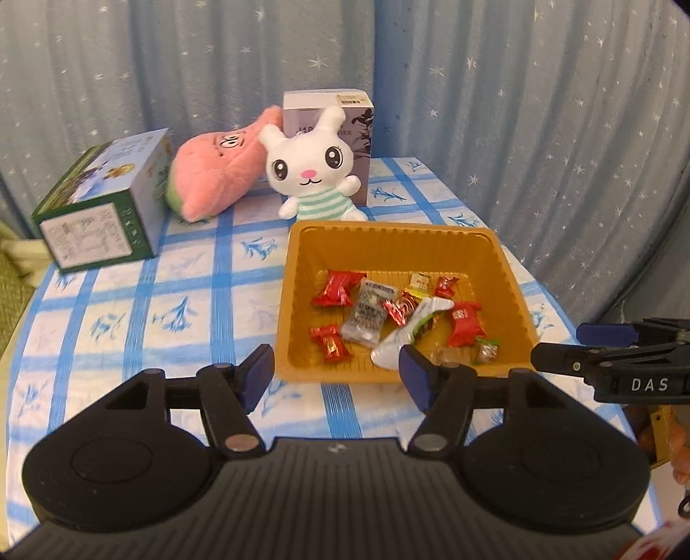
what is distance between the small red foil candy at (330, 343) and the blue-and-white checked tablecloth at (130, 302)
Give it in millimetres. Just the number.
288
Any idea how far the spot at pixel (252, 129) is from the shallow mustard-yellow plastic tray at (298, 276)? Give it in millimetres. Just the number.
265
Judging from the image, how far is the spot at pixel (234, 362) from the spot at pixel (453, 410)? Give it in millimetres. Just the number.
309
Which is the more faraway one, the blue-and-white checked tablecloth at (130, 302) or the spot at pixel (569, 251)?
spot at pixel (569, 251)
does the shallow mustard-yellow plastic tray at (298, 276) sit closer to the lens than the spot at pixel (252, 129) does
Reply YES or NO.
YES
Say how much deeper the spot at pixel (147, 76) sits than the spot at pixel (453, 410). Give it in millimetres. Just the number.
490
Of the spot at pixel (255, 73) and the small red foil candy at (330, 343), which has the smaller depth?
small red foil candy at (330, 343)
